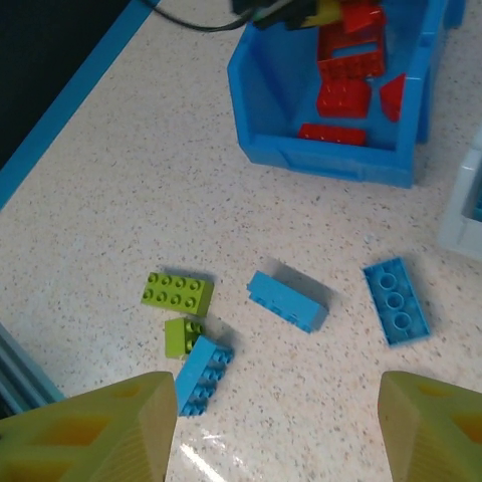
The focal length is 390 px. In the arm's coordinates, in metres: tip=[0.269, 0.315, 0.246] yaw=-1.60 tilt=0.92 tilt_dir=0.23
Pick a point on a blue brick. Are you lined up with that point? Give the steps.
Blue brick: at (404, 323)
Going straight down, the gripper lands at: (374, 408)
Offset right in the image ≈ 0.029 m
Offset up in the image ≈ 0.057 m
Image right, in the arm's axes = (cos(yaw), sin(yaw)) = (cos(-1.60), sin(-1.60)) = (-0.029, -1.000)
Image up, in the arm's axes = (-sin(yaw), cos(yaw)) = (1.000, -0.029)
Move = offset right × image right + offset up × image up = 0.029 × (-0.029, -1.000) + 0.057 × (1.000, -0.029) = (0.056, -0.031) m
Target = tip + move = (0.269, 0.315) + (0.056, -0.031) = (0.325, 0.284) m
Distance to move = √(0.056² + (-0.031)²) = 0.064 m
Lined up (within 0.02 m)? 0.064 ≥ 0.02, so no
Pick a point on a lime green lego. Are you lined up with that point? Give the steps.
Lime green lego: at (183, 331)
Going straight down, the gripper lands at: (374, 408)
Offset right in the image ≈ -0.150 m
Offset up in the image ≈ 0.062 m
Image right, in the arm's axes = (cos(yaw), sin(yaw)) = (cos(-1.60), sin(-1.60)) = (-0.029, -1.000)
Image up, in the arm's axes = (-sin(yaw), cos(yaw)) = (1.000, -0.029)
Move = offset right × image right + offset up × image up = -0.150 × (-0.029, -1.000) + 0.062 × (1.000, -0.029) = (0.066, 0.148) m
Target = tip + move = (0.269, 0.315) + (0.066, 0.148) = (0.335, 0.463) m
Distance to move = √(0.066² + 0.148²) = 0.162 m
Lined up (within 0.02 m)? 0.162 ≥ 0.02, so no
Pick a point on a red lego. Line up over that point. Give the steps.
Red lego: at (341, 97)
Going straight down, the gripper lands at: (374, 408)
Offset right in the image ≈ 0.003 m
Offset up in the image ≈ 0.276 m
Image right, in the arm's axes = (cos(yaw), sin(yaw)) = (cos(-1.60), sin(-1.60)) = (-0.029, -1.000)
Image up, in the arm's axes = (-sin(yaw), cos(yaw)) = (1.000, -0.029)
Move = offset right × image right + offset up × image up = 0.003 × (-0.029, -1.000) + 0.276 × (1.000, -0.029) = (0.276, -0.011) m
Target = tip + move = (0.269, 0.315) + (0.276, -0.011) = (0.545, 0.304) m
Distance to move = √(0.276² + (-0.011)²) = 0.276 m
Lined up to begin with (within 0.02 m)? 0.276 ≥ 0.02, so no
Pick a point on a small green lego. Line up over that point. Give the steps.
Small green lego: at (185, 295)
Going straight down, the gripper lands at: (374, 408)
Offset right in the image ≈ -0.158 m
Offset up in the image ≈ 0.097 m
Image right, in the arm's axes = (cos(yaw), sin(yaw)) = (cos(-1.60), sin(-1.60)) = (-0.029, -1.000)
Image up, in the arm's axes = (-sin(yaw), cos(yaw)) = (1.000, -0.029)
Move = offset right × image right + offset up × image up = -0.158 × (-0.029, -1.000) + 0.097 × (1.000, -0.029) = (0.102, 0.155) m
Target = tip + move = (0.269, 0.315) + (0.102, 0.155) = (0.371, 0.470) m
Distance to move = √(0.102² + 0.155²) = 0.186 m
Lined up to begin with (within 0.02 m)? 0.186 ≥ 0.02, so no
